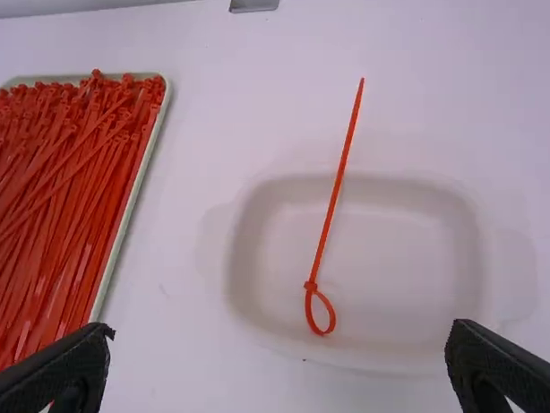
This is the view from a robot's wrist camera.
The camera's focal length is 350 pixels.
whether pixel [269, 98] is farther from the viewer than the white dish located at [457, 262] yes
